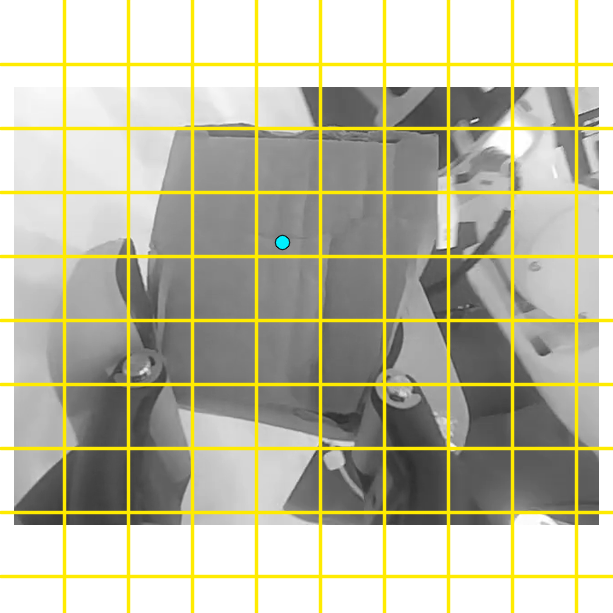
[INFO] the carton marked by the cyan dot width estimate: 69 millimeters
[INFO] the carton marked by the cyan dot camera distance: 113 millimeters
